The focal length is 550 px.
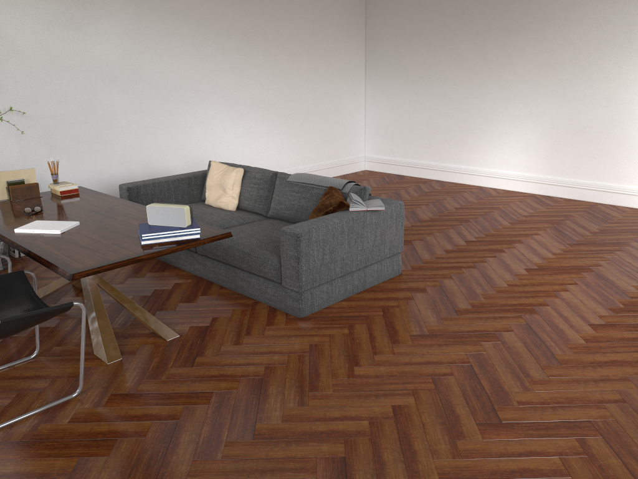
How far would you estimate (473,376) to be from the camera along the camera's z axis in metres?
3.20

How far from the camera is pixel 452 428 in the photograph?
9.03ft

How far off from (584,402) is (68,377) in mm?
2924

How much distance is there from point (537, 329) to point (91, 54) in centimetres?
525

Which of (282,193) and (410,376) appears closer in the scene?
(410,376)

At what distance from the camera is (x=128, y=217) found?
12.6 feet

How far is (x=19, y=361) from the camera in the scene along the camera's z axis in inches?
136

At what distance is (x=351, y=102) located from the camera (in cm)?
908

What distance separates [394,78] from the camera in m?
8.81

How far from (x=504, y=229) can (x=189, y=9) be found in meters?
4.54

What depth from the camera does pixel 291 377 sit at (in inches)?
127

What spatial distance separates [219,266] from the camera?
459 centimetres

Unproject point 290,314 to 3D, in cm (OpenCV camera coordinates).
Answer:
(-21, 46, 406)

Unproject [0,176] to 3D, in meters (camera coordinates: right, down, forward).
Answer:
(-2.52, -0.59, 4.38)

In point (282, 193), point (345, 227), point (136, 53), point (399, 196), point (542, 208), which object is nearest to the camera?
point (345, 227)

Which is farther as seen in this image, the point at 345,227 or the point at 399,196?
the point at 399,196

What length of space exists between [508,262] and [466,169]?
3.57m

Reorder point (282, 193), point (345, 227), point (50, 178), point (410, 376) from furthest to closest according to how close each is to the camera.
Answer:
point (50, 178), point (282, 193), point (345, 227), point (410, 376)

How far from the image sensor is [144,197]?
557 centimetres

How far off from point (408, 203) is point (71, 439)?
17.6ft

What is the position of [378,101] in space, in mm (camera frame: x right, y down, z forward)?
(984, -2472, 9137)

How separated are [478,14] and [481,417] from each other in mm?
6446

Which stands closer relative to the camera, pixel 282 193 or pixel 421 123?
pixel 282 193
